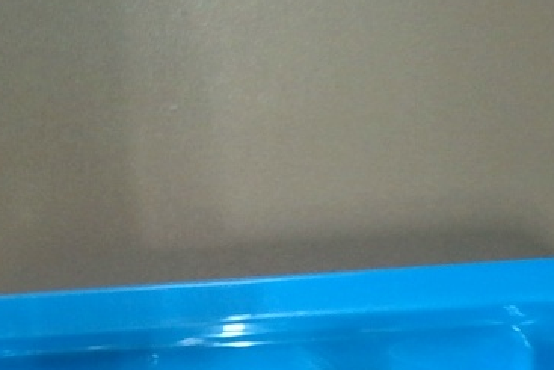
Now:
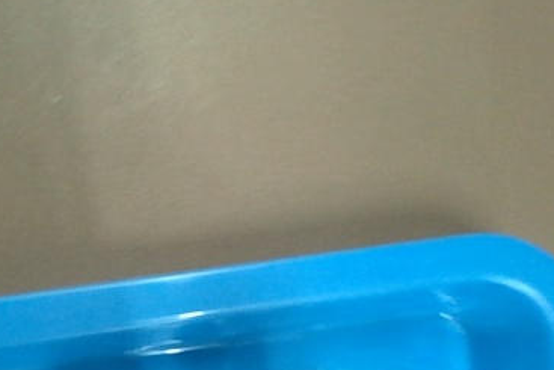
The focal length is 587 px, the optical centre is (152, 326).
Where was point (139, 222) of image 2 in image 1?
[239, 223]
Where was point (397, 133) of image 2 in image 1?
[486, 153]
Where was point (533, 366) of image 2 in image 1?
out of view
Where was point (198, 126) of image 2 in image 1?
[299, 137]
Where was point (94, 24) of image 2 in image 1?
[212, 39]
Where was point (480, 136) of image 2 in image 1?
out of view
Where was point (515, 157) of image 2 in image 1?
out of view
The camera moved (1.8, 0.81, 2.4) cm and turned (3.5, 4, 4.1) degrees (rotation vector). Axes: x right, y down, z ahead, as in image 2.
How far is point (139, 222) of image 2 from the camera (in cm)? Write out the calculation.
Match in image 1: (239, 223)
Lens distortion: small
With the camera's turn undone = (239, 223) rotated by (-3.5, -4, -4.1) degrees = (191, 256)
Disparity in x = 191 - 139 = 52 px
Pixels from centre = 191 - 152 = 39 px
Depth = (focal length * move right - pixels from centre * move ahead) / disparity = (587 * 1.8 - 39 * 2.4) / 52 = (1056.6 - 93.6) / 52 = 963 / 52 = 18.5 cm
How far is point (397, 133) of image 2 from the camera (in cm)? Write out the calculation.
Match in image 1: (486, 153)
Lens distortion: small
With the camera's turn undone = (486, 153) rotated by (-3.5, -4, -4.1) degrees = (418, 176)
Disparity in y = 176 - 133 = 43 px
Pixels from centre = 176 - 326 = -150 px
Depth = (focal length * move down - pixels from centre * move ahead) / disparity = (587 * 0.81 - (-150) * 2.4) / 43 = (475.47 - (-360)) / 43 = 835.47 / 43 = 19.4 cm
